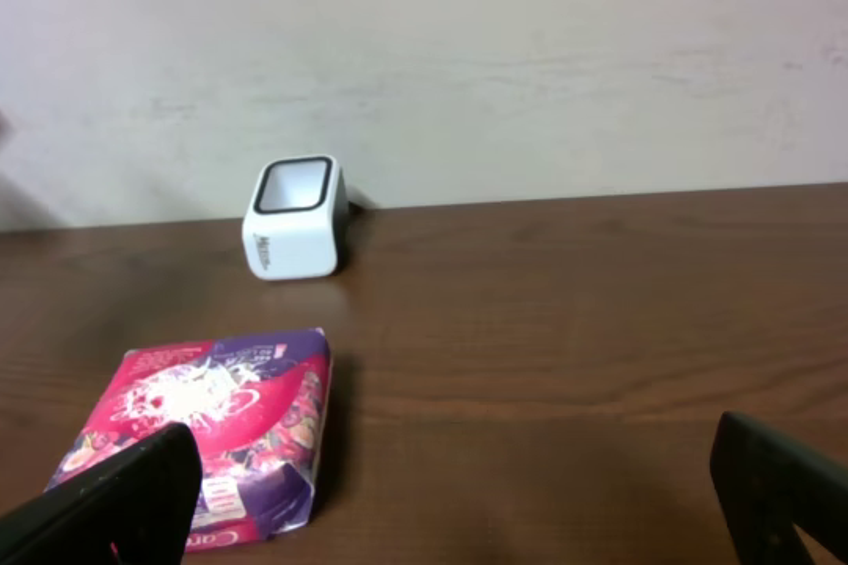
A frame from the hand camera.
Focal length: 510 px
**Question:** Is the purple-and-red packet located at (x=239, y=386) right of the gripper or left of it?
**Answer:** left

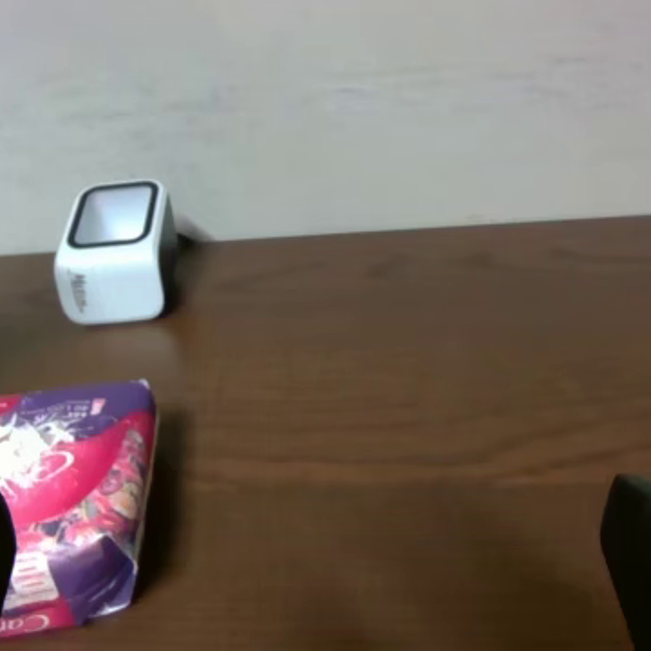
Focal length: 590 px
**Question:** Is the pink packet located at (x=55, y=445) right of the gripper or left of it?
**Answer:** left

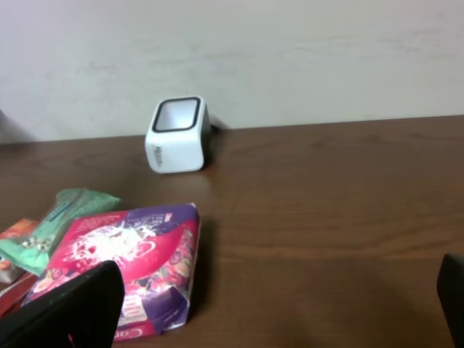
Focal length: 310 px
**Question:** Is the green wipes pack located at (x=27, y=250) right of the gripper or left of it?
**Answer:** left

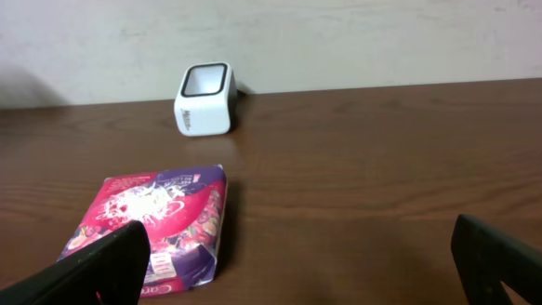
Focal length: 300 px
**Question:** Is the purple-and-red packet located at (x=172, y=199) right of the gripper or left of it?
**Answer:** left

